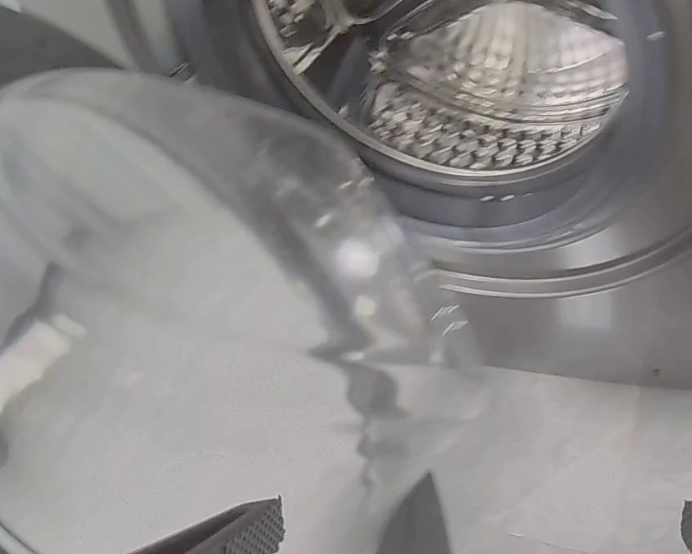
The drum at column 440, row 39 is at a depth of 50.9 cm.
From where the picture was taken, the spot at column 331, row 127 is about 41.7 cm away.
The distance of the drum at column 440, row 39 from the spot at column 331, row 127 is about 22.8 cm.
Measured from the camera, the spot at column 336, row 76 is 50.6 cm away.
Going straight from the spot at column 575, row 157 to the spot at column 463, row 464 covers 45.0 cm.
